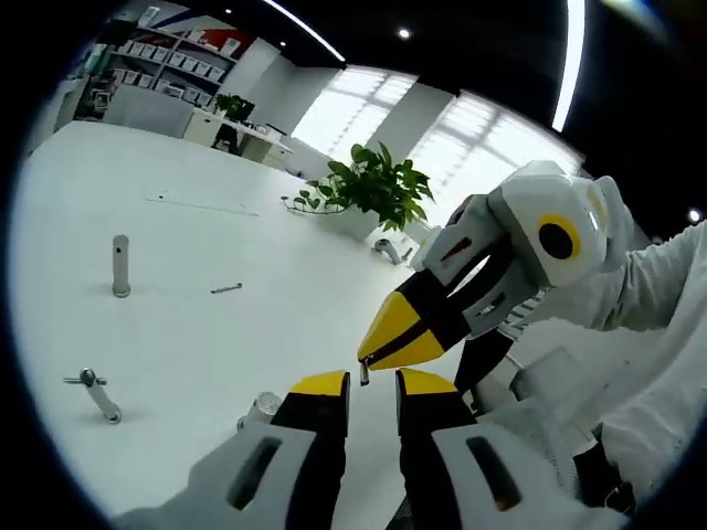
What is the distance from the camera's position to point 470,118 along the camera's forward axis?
7.114ft

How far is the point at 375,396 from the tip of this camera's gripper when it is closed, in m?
0.20

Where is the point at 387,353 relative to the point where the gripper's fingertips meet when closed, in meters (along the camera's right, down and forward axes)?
(0.007, -0.006, 0.023)

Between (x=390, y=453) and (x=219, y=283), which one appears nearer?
(x=390, y=453)

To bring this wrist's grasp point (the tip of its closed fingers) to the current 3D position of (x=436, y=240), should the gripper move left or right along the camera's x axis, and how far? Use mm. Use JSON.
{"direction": "right", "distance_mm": 38}

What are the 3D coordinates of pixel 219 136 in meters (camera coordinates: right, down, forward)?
(-2.221, -1.974, 2.499)

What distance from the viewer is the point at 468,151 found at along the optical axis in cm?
219.9

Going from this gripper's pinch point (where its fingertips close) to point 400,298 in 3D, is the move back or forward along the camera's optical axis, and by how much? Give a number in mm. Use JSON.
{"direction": "forward", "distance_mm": 19}

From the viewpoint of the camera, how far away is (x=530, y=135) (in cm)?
185.0

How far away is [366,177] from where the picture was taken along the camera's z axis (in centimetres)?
76.3

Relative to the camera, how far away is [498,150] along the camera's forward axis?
6.705 feet

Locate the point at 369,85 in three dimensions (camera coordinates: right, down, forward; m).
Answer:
(-0.001, -2.930, 2.863)

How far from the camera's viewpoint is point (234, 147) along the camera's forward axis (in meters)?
2.88

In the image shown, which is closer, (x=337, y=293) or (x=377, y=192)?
(x=337, y=293)

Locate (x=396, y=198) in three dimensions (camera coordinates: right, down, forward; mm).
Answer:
(92, -250, 785)

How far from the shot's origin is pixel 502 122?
1990mm

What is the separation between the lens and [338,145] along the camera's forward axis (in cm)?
306.8

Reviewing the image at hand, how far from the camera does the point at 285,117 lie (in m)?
3.62

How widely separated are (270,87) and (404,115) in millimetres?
3553

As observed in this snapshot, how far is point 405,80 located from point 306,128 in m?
1.86

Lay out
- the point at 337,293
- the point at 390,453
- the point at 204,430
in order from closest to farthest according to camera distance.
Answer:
the point at 204,430 → the point at 390,453 → the point at 337,293

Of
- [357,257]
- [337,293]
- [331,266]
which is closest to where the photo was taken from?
[337,293]

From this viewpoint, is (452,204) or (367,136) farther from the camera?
(367,136)

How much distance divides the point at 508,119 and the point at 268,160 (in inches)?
122.51

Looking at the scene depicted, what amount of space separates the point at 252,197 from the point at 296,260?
0.960ft

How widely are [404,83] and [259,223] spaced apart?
3.44 meters

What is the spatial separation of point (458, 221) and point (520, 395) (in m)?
1.71
